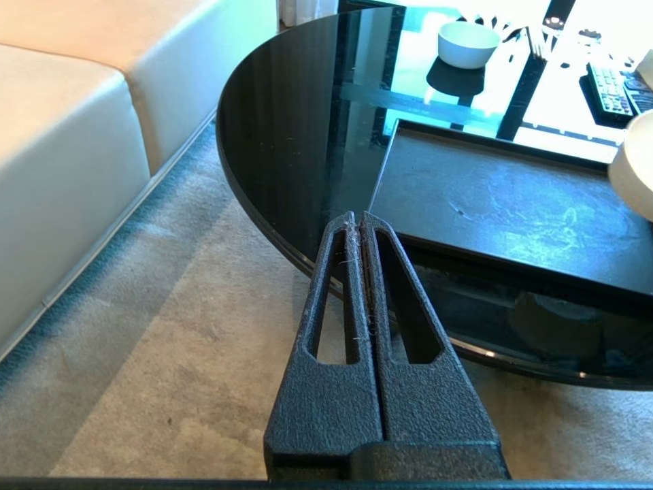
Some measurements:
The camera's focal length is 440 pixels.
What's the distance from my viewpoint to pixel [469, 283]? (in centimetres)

47.8 cm or so.

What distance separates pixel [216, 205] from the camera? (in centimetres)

Approximately 117.2 cm.

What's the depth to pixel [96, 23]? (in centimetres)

That's 92.9 cm.

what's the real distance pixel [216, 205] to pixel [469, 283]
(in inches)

Around 33.0 in, point to point.

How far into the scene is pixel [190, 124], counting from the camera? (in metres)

Its depth is about 1.102 m.

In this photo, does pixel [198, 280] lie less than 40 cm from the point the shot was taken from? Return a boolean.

false

